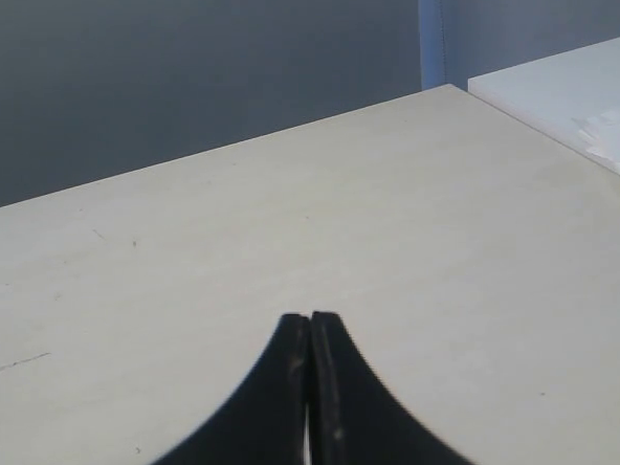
With the spot at 101,458 set to zero depth, the spot at 167,308 sits at 10 cm.
With the spot at 92,257 set to zero depth, the spot at 262,2 sits at 28 cm.
With the spot at 235,411 set to zero depth, the spot at 606,58 sits at 58 cm.
